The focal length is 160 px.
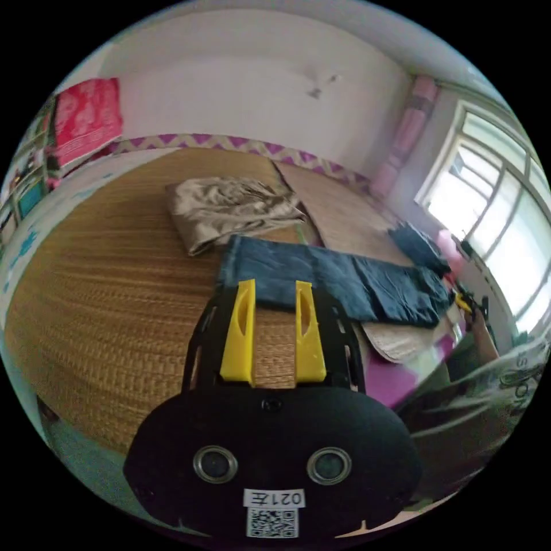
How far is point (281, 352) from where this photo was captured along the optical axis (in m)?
0.227

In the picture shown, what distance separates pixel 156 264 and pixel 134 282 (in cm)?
5.7

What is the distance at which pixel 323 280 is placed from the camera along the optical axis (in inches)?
13.91

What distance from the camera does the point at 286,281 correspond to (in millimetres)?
314

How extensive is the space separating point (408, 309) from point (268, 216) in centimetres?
48.1

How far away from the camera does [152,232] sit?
31.1 cm

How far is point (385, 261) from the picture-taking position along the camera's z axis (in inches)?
21.88

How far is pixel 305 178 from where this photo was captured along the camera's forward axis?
3.652 feet

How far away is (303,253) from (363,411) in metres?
0.366

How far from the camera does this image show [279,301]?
0.278 m

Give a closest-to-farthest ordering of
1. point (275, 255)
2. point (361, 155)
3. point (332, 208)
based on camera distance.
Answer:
point (275, 255)
point (332, 208)
point (361, 155)

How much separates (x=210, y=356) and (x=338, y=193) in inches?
54.03

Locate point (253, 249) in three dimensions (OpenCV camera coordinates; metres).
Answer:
(-0.051, -0.062, 0.335)

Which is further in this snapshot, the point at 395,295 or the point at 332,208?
the point at 332,208

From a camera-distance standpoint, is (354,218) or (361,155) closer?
(354,218)

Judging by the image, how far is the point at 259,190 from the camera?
520 millimetres

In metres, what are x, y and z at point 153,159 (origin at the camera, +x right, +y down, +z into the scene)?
(-0.892, -0.862, 0.753)

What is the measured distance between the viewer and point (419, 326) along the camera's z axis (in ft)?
1.228

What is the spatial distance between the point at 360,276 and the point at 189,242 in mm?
431

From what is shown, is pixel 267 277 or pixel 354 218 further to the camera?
pixel 354 218

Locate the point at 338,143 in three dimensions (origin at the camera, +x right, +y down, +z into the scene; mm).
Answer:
(685, -1546, 1388)

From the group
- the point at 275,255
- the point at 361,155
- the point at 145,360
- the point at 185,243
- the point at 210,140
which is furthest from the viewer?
the point at 361,155

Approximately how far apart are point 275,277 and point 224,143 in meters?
1.752
